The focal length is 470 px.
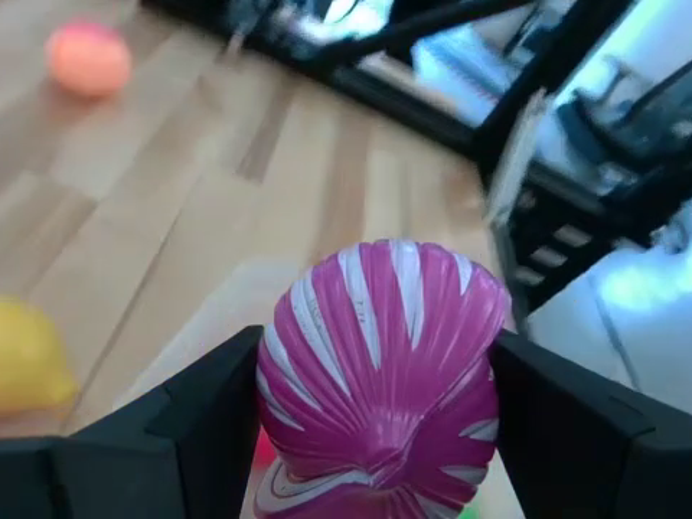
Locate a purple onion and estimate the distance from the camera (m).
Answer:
(385, 359), 0.072 m

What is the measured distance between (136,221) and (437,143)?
38.8cm

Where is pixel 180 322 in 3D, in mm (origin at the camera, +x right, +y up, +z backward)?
(-90, -34, -250)

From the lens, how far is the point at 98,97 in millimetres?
340

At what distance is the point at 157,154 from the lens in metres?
0.33

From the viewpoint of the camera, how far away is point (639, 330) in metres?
2.45

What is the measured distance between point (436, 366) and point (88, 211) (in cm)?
26.1

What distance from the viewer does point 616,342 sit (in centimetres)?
227.0

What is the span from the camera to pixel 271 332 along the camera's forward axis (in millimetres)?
85

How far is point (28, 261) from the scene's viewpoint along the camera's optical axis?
0.23 meters

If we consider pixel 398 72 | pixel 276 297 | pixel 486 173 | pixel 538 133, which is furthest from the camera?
pixel 398 72

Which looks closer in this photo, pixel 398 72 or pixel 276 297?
pixel 276 297

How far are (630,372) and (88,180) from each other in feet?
7.92

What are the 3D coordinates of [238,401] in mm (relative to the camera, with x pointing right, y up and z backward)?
(-19, -25, -80)

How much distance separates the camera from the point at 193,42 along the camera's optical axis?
0.46m

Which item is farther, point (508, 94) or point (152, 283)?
point (508, 94)

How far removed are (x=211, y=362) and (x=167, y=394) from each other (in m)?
0.01

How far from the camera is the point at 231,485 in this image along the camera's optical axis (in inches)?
3.05
